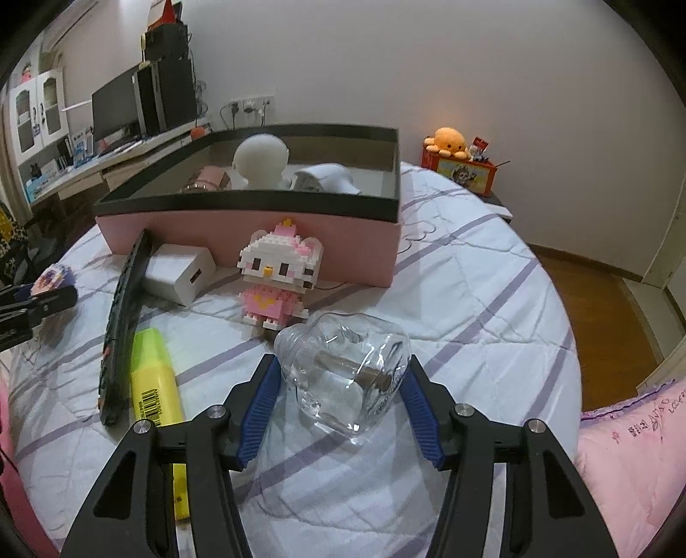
depth at the point at (549, 363):
0.114 m
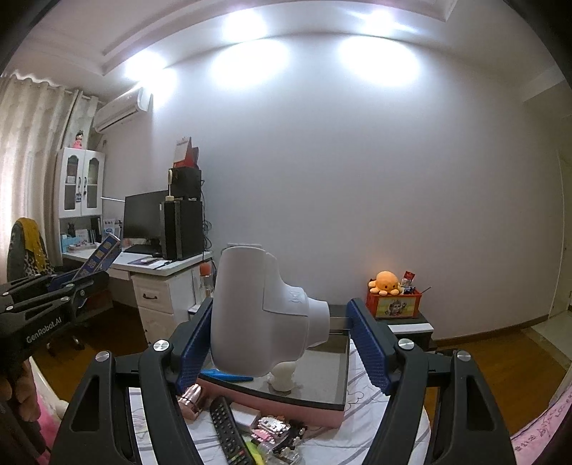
depth at the point at (396, 260):
1.302 m
